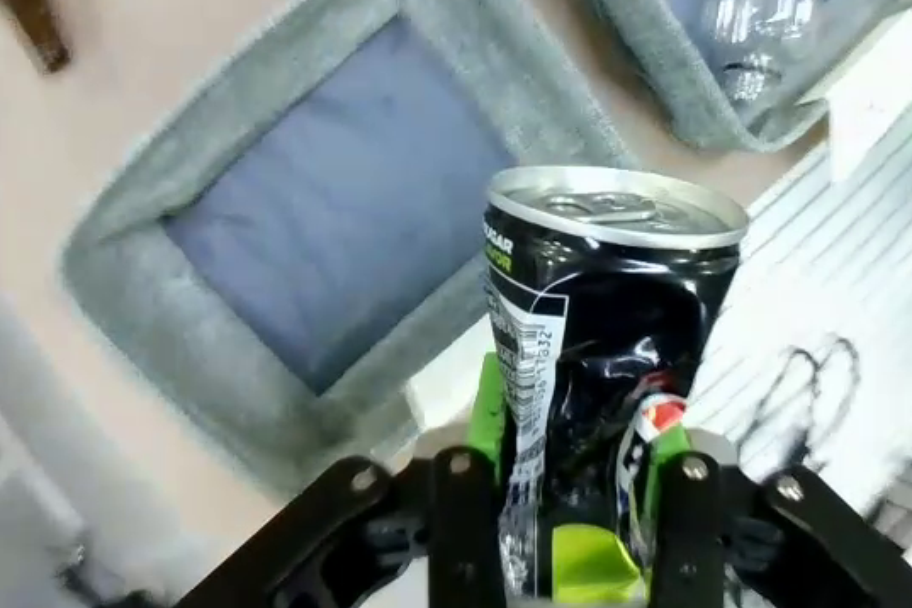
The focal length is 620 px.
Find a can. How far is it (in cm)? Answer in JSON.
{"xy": [613, 262], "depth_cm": 10.6}
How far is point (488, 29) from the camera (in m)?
0.357
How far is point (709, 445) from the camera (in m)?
0.119
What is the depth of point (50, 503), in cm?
36.9
